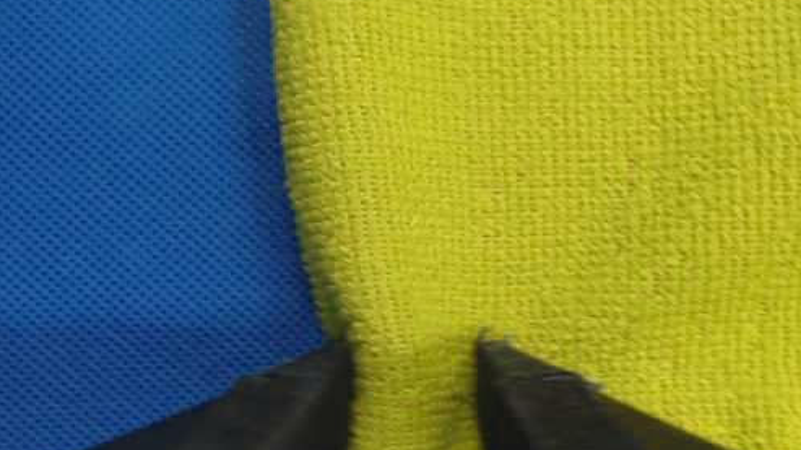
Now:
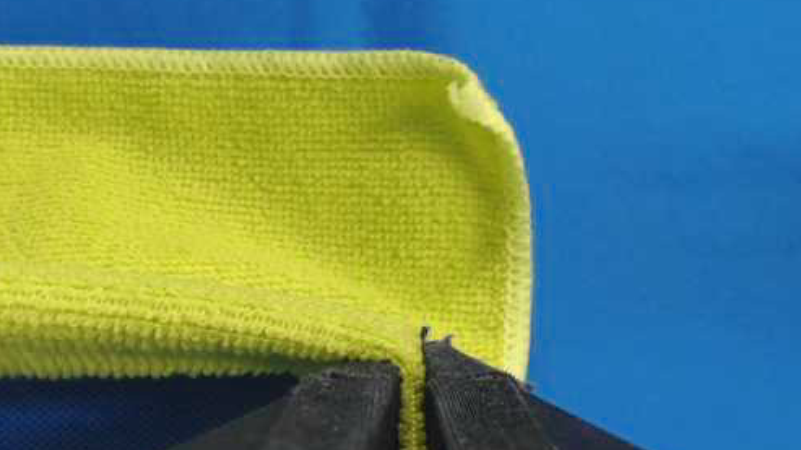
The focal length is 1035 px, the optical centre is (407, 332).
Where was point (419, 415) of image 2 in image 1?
moved
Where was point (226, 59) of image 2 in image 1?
out of view
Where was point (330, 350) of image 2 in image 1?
moved
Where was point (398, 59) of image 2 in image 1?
out of view
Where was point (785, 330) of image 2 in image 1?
out of view
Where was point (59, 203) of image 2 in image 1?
out of view
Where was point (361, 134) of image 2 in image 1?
out of view
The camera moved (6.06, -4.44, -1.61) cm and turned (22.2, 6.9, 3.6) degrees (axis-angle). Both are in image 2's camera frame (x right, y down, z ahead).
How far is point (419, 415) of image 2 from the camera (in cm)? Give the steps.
Match in image 1: it moved, so can't triangulate
Depth by eye: about 14.1 cm
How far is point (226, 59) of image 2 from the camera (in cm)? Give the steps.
Match in image 1: out of view, so can't triangulate
Depth by eye: about 17.5 cm
